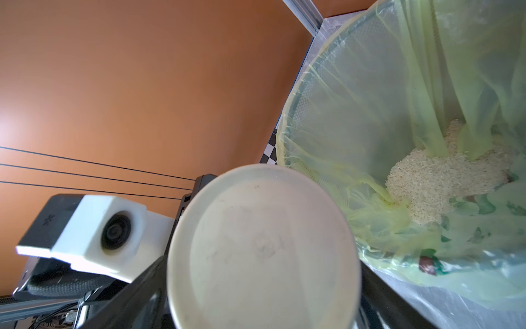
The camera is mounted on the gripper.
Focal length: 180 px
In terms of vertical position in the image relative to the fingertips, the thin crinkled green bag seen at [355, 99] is further up.
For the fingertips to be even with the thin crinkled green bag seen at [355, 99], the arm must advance 21.2 cm.
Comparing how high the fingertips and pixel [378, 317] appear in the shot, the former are higher.
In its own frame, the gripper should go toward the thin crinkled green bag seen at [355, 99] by 13.8 cm right and 4.3 cm up.
